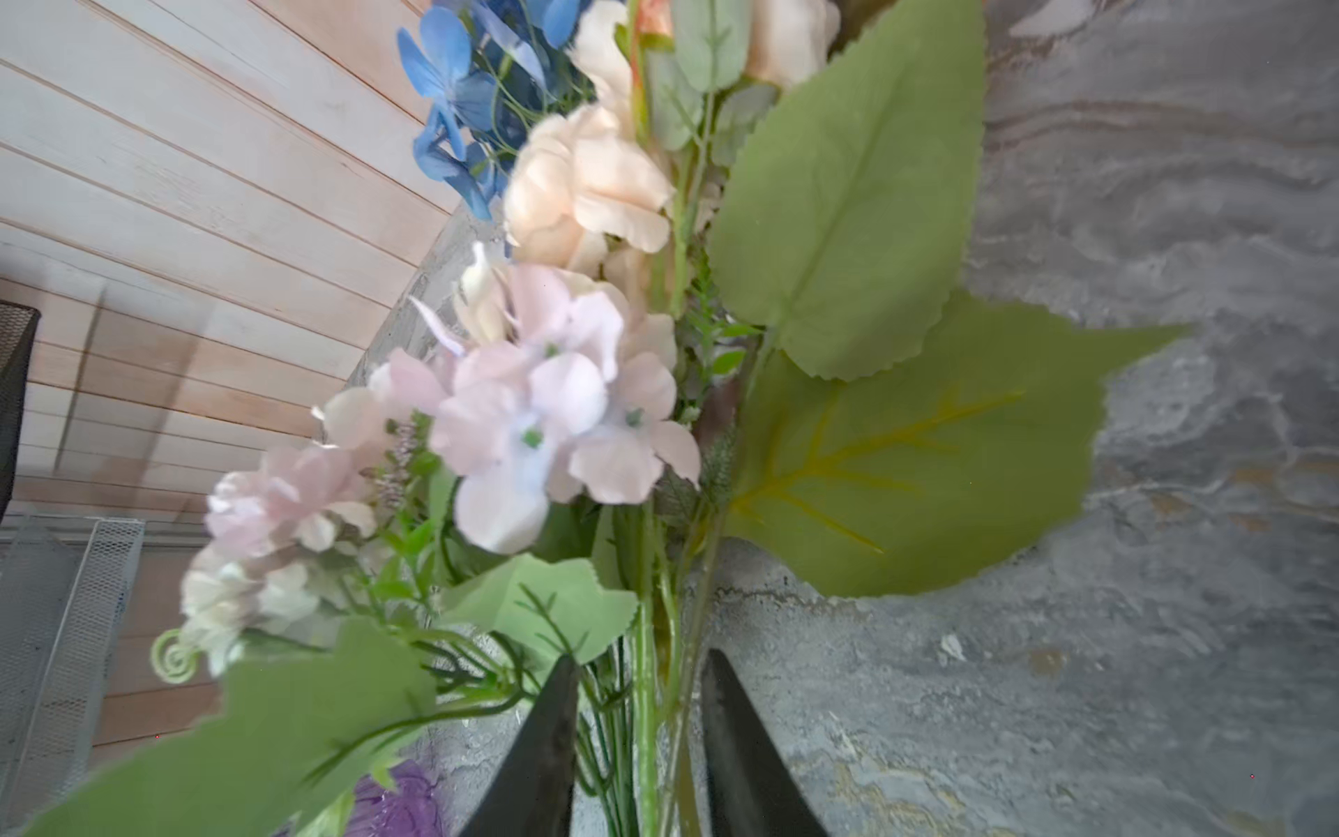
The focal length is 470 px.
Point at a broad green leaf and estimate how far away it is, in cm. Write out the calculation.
Pixel: (844, 219)
Edges: (734, 166), (973, 198)
Size in the image = √((973 − 734)² + (198 − 166)²) = 241 px
True size ≈ 6.2 cm
Distance = focal length × true size ÷ size in the image = 470 × 6.2 ÷ 241 = 12.1 cm
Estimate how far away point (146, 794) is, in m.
0.075
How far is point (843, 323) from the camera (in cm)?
13.8
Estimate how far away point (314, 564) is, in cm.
12.0
